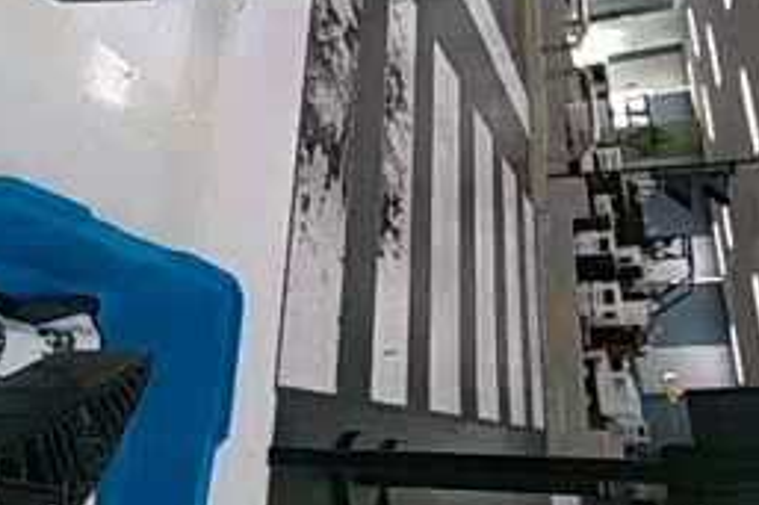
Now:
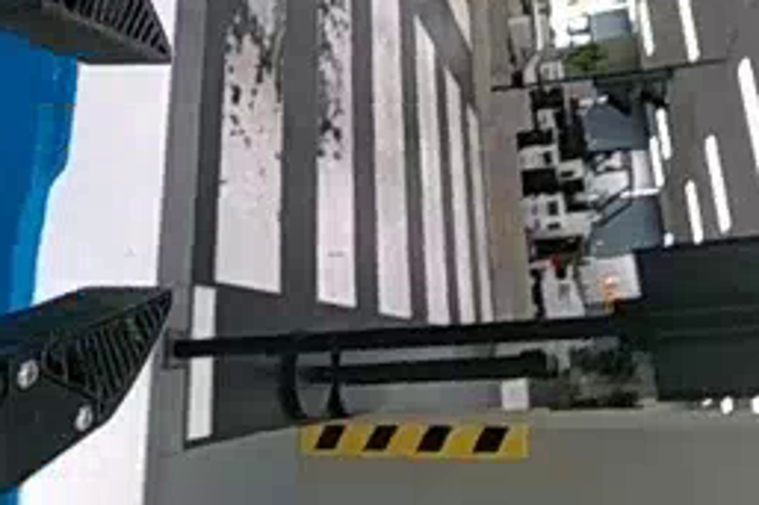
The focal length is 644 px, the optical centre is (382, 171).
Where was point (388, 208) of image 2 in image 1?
[442, 303]
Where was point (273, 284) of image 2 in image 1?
[329, 386]
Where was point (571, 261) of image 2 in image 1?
[627, 353]
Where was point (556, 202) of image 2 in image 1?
[612, 290]
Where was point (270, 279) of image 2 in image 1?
[327, 380]
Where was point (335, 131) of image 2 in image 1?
[394, 231]
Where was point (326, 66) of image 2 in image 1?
[389, 169]
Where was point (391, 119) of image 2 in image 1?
[448, 214]
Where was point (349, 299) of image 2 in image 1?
[401, 398]
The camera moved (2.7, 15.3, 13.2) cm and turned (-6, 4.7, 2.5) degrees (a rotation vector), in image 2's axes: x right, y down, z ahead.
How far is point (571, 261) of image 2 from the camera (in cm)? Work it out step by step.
Match in image 1: (627, 353)
Lens distortion: small
With the camera's turn undone = (627, 353) rotated by (6, -4.7, -2.5) degrees = (569, 269)
Parallax in y = 269 - 261 = 8 px, too small to triangulate
Depth ≈ 979.8 cm
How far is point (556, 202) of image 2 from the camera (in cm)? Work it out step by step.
Match in image 1: (612, 290)
Lens distortion: small
With the camera's turn undone = (612, 290) rotated by (6, -4.7, -2.5) degrees = (555, 211)
Parallax in y = 211 - 202 = 9 px, too small to triangulate
Depth ≈ 962.1 cm
